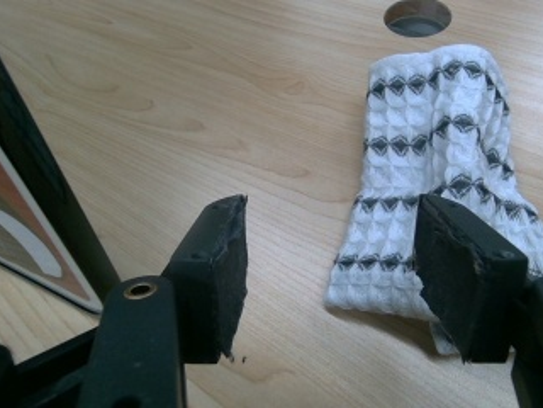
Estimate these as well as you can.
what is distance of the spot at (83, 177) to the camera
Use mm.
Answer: 254
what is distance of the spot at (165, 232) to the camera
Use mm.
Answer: 218
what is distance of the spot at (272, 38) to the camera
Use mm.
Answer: 291
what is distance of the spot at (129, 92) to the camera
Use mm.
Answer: 291
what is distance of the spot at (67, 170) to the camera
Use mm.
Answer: 261
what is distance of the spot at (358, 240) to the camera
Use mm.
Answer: 177
